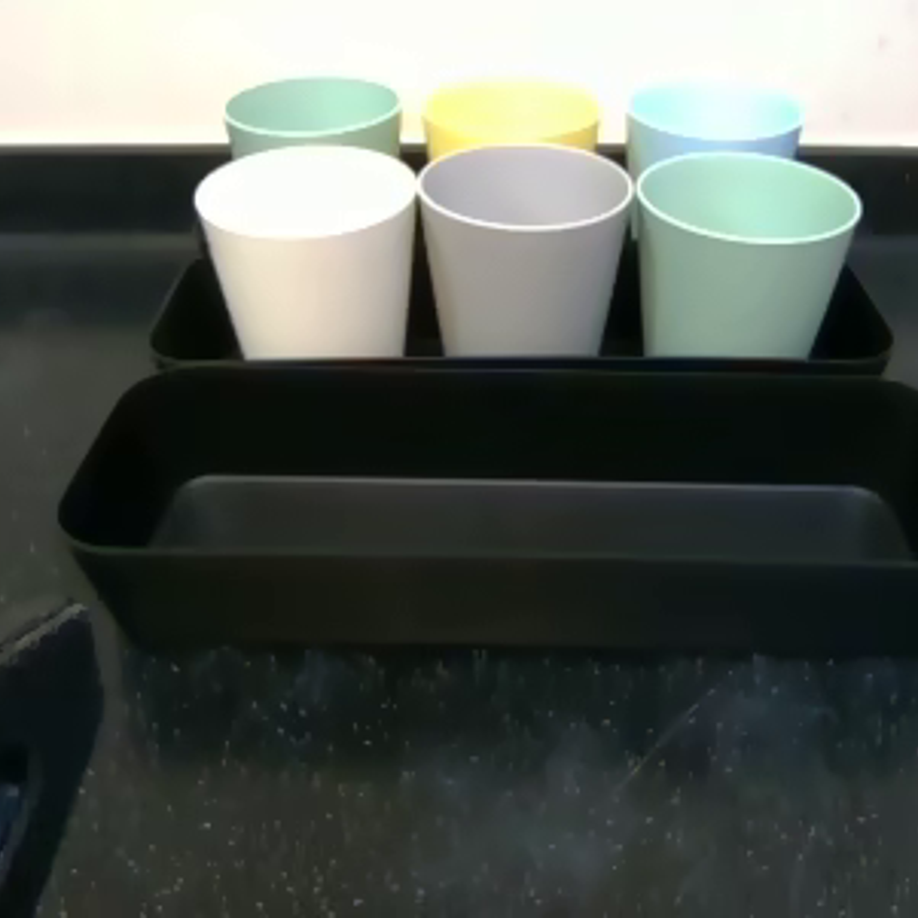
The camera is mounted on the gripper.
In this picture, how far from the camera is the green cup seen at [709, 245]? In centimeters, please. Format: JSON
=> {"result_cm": 32}
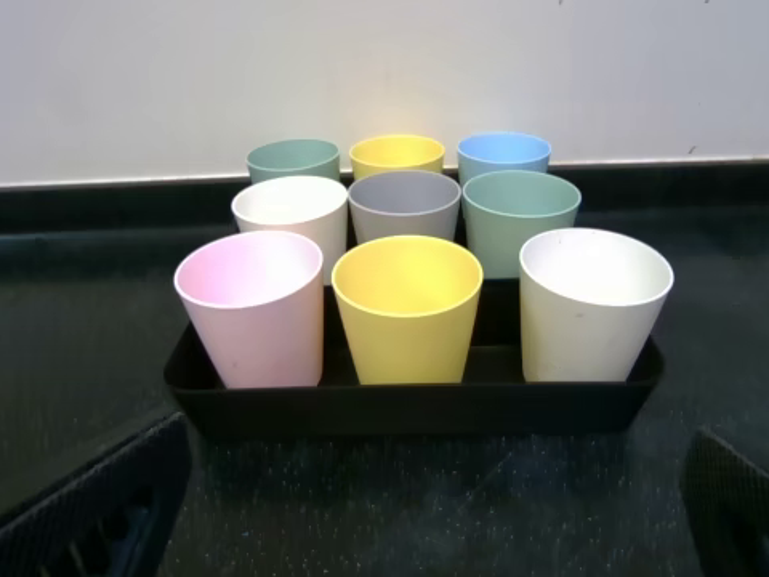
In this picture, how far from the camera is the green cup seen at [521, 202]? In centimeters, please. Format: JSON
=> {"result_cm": 36}
